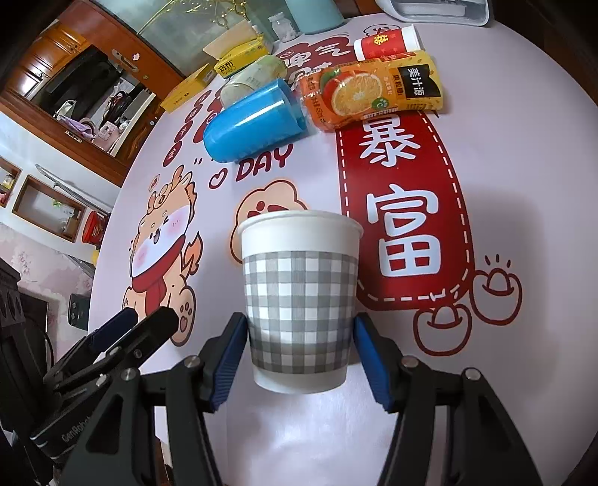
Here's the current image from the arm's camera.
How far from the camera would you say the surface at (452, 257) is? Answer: About 0.125 metres from the camera.
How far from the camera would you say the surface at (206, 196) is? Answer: About 0.254 metres from the camera.
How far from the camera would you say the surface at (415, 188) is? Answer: About 0.150 metres from the camera.
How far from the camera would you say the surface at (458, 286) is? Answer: About 0.118 metres from the camera.
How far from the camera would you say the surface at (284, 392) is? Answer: About 0.100 metres from the camera.
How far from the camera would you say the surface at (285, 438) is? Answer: About 0.131 metres from the camera.
